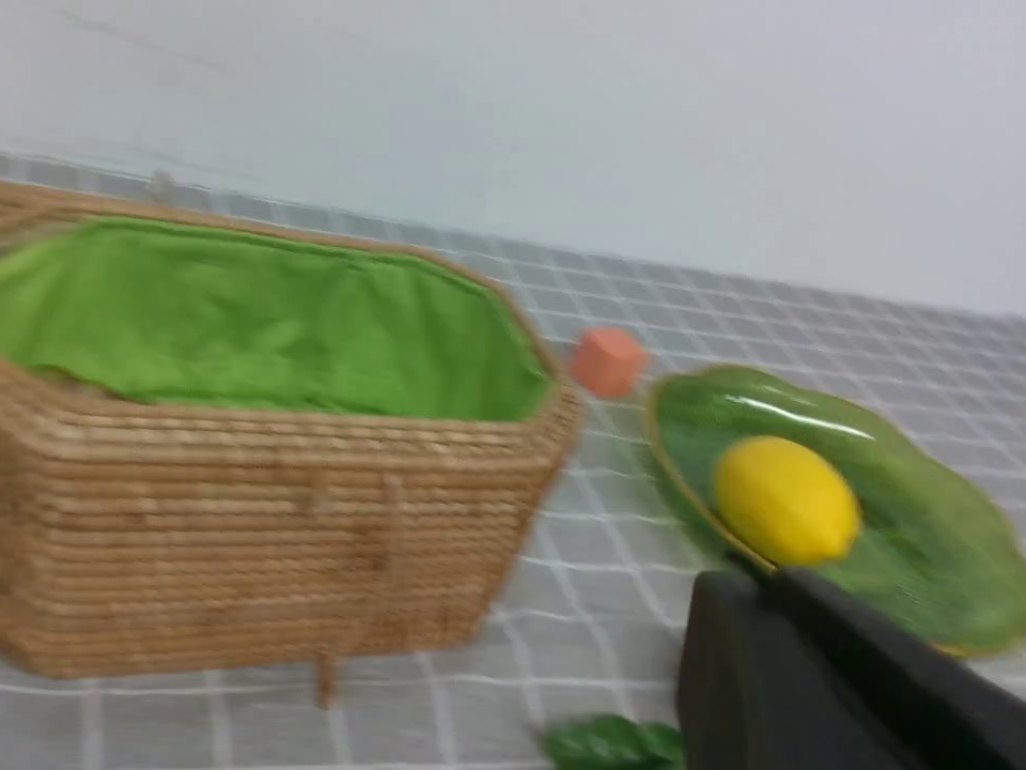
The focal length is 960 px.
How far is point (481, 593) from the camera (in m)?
0.444
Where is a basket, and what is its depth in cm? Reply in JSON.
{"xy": [244, 513], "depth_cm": 36.9}
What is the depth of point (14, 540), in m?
0.342
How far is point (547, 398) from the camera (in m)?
0.424
